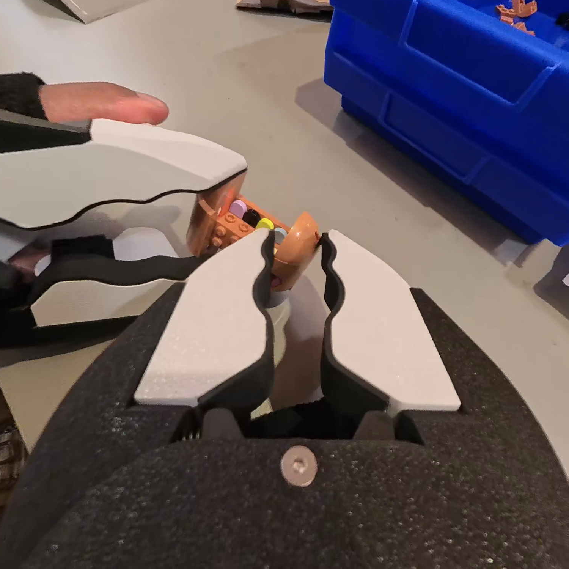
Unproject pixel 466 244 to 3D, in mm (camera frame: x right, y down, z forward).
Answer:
(123, -28, 197)

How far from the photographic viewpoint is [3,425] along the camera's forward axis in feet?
0.550

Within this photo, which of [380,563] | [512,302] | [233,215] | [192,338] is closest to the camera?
[380,563]

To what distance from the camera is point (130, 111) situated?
118 mm

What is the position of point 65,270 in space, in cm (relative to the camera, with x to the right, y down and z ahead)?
(-8.9, -0.7, 13.0)

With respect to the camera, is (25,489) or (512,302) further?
(512,302)

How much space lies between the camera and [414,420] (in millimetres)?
63

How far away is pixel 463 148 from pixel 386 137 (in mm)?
75

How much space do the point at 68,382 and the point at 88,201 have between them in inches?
3.99

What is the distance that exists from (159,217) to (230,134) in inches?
3.69

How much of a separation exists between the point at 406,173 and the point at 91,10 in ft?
1.226

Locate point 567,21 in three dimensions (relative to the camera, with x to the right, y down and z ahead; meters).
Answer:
(0.281, -0.262, 0.262)

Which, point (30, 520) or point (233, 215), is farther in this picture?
point (233, 215)

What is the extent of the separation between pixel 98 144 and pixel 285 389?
0.430 feet

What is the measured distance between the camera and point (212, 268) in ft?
0.335

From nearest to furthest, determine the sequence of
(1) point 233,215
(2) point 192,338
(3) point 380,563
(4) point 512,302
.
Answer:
(3) point 380,563 < (2) point 192,338 < (1) point 233,215 < (4) point 512,302

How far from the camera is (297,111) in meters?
0.252

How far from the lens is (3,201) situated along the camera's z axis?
3.90 inches

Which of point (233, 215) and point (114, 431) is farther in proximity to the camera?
point (233, 215)

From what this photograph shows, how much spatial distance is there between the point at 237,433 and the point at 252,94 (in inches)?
11.20

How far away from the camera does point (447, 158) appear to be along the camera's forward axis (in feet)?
0.610

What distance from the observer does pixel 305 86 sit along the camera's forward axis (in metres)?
0.267

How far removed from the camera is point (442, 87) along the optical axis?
160 millimetres
